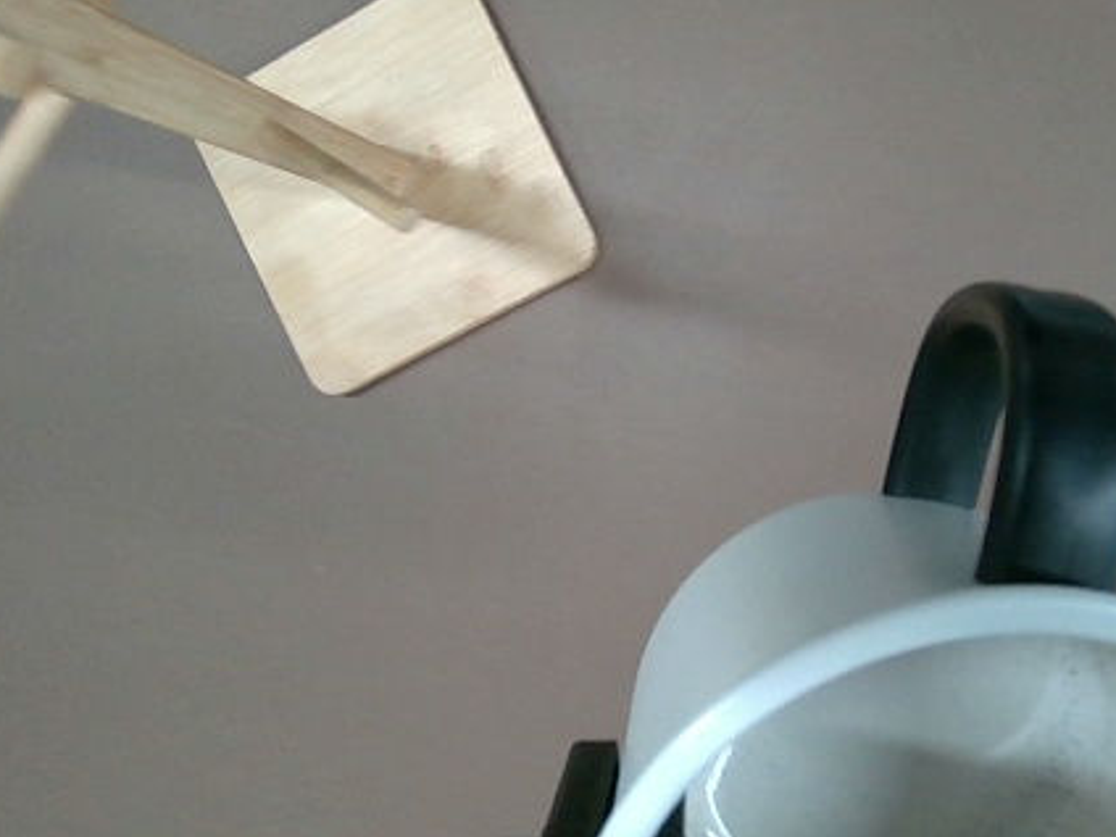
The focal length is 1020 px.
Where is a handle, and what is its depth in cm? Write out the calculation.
Position in the image: (1038, 361)
Edge pixels: (996, 582), (1046, 292)
Size in pixels = sqrt((1046 - 996)^2 + (582 - 292)^2) = 294 px
True size: about 3.4 cm
Distance from the camera = focal length * true size / size in pixels = 1020 * 3.4 / 294 = 11.8 cm
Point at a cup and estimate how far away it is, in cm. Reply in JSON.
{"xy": [904, 690], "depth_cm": 17.9}
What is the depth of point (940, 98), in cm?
46.8
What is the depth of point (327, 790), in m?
0.536
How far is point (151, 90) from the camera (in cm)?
30.1
